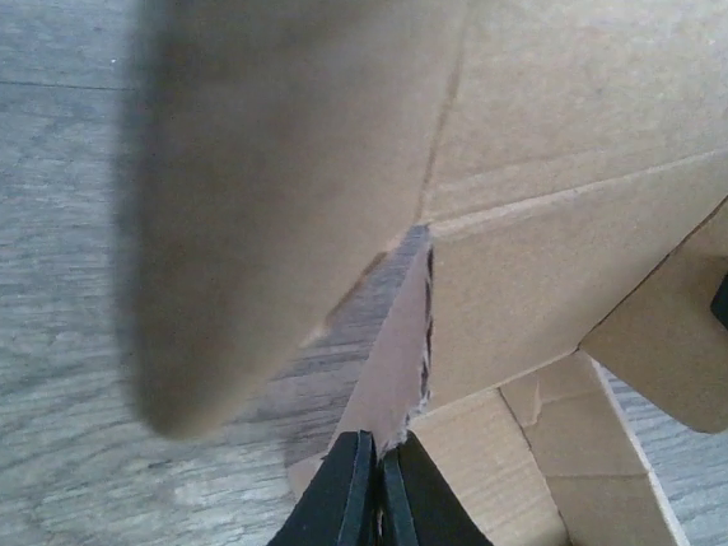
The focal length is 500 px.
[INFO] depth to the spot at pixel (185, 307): 8 in
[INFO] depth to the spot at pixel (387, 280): 9 in
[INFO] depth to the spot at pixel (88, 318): 8 in
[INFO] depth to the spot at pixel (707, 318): 5 in
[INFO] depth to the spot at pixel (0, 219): 8 in
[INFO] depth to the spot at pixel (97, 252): 8 in
